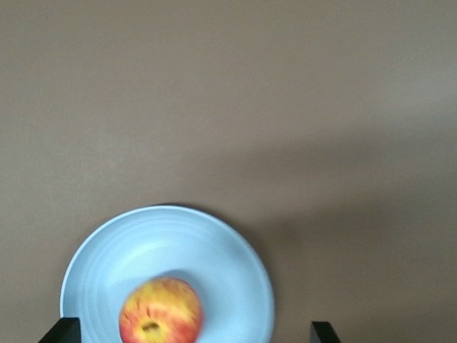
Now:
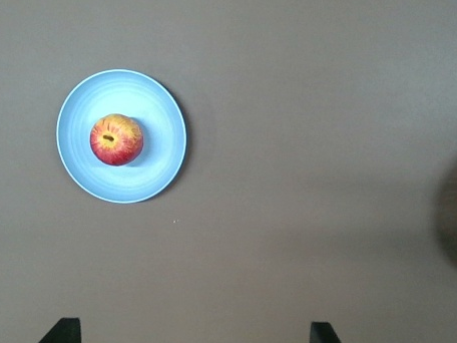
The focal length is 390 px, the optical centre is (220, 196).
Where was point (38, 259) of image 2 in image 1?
out of view
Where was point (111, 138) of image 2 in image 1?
[155, 326]
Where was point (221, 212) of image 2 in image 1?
out of view
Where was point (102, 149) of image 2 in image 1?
out of view
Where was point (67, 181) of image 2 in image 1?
out of view
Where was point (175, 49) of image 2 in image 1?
[223, 154]
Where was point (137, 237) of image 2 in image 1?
out of view
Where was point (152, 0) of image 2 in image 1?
[174, 88]
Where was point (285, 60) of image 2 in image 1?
[394, 139]
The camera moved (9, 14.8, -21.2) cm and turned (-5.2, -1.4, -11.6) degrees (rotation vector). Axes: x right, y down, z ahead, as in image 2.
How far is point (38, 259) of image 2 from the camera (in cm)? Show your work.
Same point in image 1: out of view, so can't triangulate
Depth ≈ 64.6 cm
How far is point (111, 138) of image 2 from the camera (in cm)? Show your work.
Same point in image 1: (155, 326)
Lens distortion: small
With the camera's turn undone = (155, 326) rotated by (5.2, 1.4, 11.6) degrees = (146, 273)
Shift in y = 273 − 138 = 135 px
Pixels from centre = 273 − 196 = 77 px
Depth = (focal length × move down − pixels from centre × move ahead) ÷ shift = (390 × 14.8 − 77 × (-21.2)) ÷ 135 = (5772 − (-1632.4)) ÷ 135 = 7404.4 ÷ 135 = 54.8 cm
